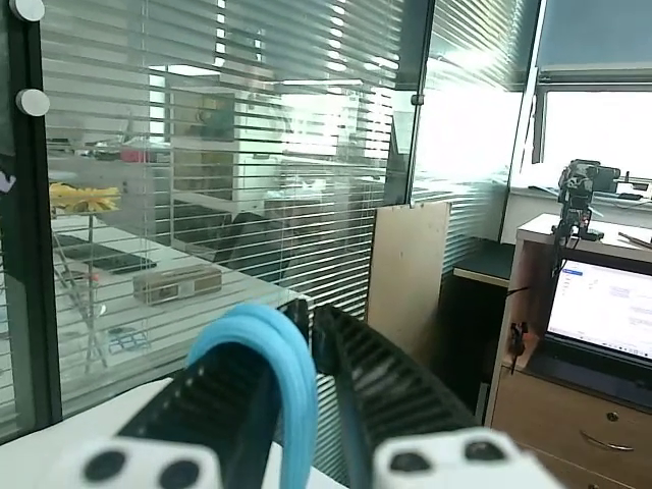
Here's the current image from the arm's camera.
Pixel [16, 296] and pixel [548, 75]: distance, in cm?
I get 197 centimeters.

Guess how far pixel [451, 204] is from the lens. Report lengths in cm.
I'd estimate 152 centimeters.

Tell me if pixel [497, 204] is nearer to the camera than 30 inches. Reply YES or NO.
NO

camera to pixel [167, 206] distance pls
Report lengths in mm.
The camera is 744 millimeters from pixel [167, 206].

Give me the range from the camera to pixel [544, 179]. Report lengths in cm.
Pixel [544, 179] sits about 203 centimeters away.

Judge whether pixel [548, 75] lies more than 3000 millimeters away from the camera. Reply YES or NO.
NO

